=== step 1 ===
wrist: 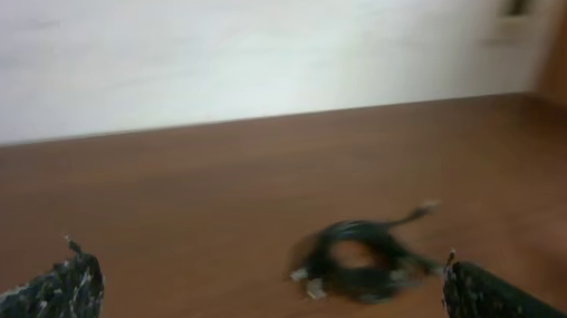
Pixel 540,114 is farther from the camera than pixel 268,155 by 267 mm.
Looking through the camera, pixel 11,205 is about 407 mm away.
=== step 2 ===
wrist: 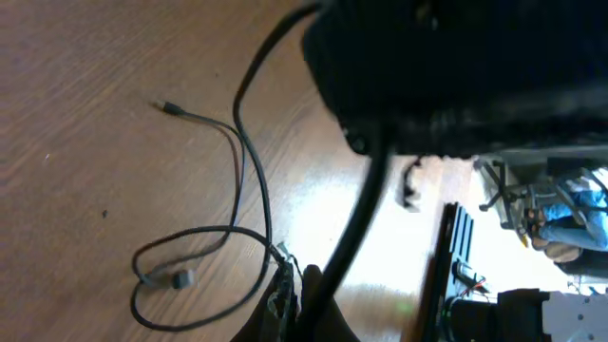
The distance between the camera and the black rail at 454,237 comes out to 522 mm.
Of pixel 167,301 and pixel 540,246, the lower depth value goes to pixel 167,301.
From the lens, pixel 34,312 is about 220 mm away.
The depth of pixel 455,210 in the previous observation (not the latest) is 458 mm.
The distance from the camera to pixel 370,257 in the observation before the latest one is 375 mm.
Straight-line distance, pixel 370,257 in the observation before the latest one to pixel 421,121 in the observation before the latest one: 437 mm.
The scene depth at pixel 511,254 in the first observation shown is 391 mm.
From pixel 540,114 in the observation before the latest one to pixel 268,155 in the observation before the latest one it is 674 mm.
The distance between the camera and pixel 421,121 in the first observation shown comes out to 727 mm.
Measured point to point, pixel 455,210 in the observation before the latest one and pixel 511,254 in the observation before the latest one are 83 mm apart.
